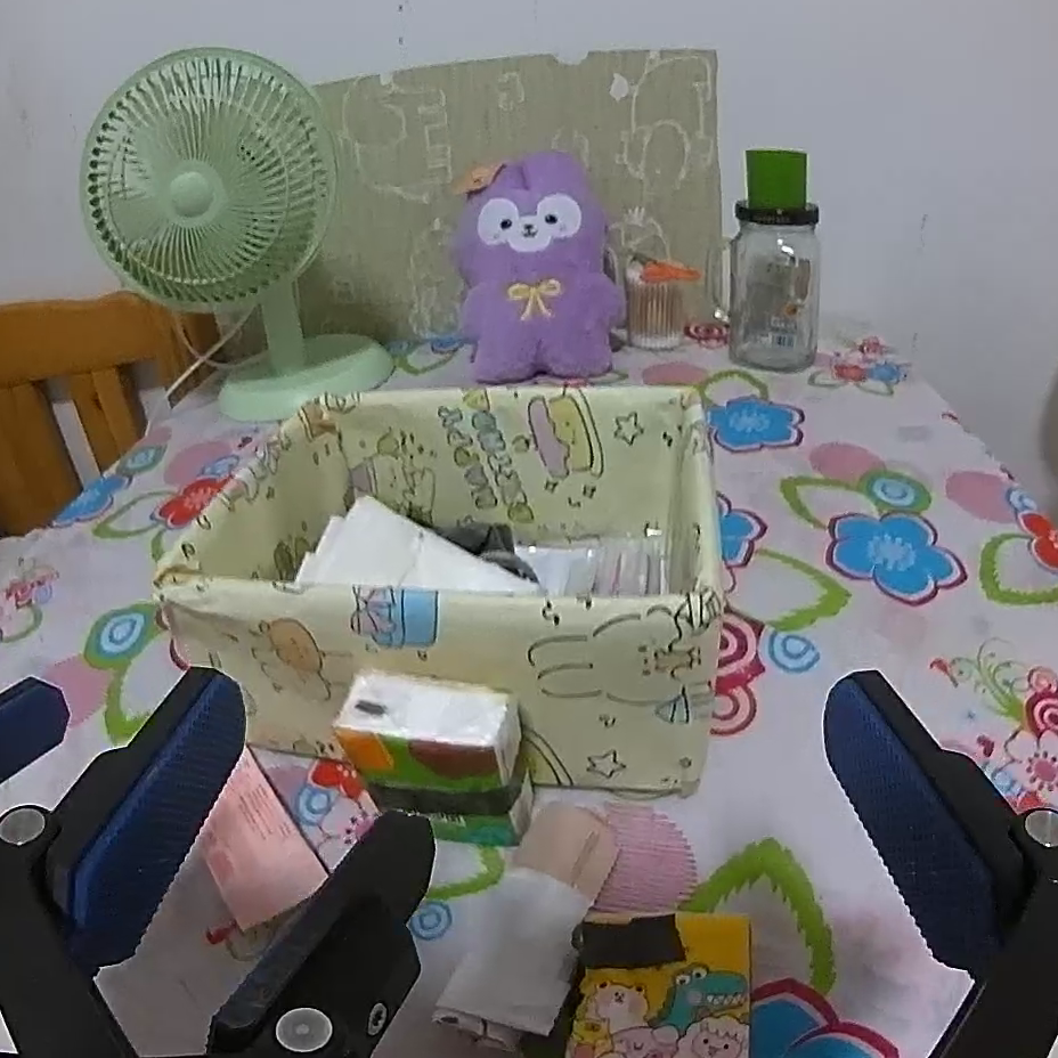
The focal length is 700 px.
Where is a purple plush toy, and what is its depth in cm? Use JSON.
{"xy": [534, 271], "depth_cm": 56.8}
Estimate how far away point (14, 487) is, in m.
0.832
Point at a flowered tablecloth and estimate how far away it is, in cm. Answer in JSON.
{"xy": [881, 551], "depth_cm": 34.9}
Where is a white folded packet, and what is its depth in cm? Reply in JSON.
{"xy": [511, 961], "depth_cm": 17.2}
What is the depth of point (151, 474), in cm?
51.6
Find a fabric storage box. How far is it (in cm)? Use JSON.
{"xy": [448, 665], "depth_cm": 21.2}
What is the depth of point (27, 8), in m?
0.530
